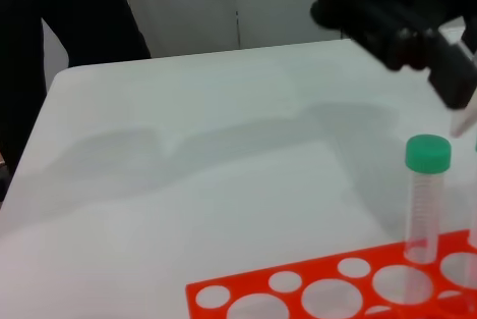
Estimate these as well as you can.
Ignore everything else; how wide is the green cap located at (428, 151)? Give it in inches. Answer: I'd estimate 0.8in.
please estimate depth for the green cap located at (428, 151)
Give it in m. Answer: I'd say 0.295m.
